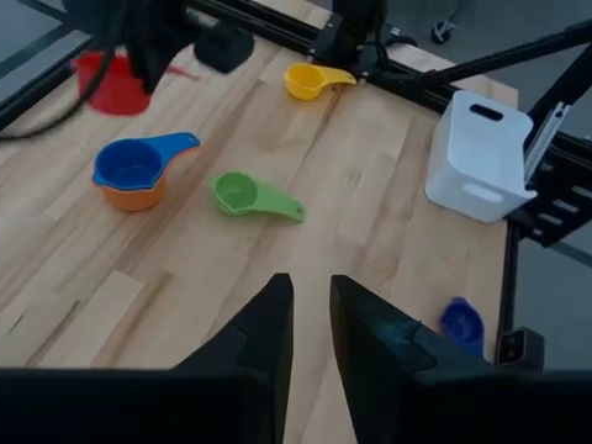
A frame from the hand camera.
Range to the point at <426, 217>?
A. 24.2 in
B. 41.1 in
A
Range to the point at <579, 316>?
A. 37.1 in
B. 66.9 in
B
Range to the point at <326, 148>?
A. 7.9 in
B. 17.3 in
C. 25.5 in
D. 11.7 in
C
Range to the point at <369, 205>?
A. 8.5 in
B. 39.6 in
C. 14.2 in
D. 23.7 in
D
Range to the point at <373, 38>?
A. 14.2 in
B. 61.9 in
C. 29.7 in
C
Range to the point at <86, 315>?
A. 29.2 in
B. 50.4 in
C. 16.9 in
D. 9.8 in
C
